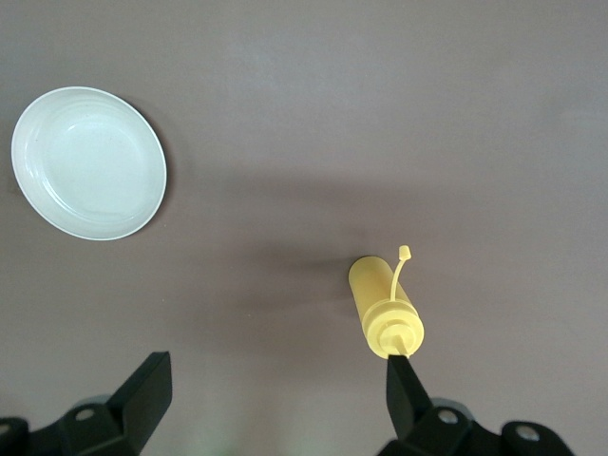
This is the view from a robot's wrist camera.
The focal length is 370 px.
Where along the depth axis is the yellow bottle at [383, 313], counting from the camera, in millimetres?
380 mm
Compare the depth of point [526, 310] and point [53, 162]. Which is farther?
Point [526, 310]
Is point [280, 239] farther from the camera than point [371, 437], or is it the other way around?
Point [371, 437]
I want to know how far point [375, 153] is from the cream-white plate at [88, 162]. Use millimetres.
389 mm
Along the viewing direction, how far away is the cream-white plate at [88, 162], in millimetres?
494 mm
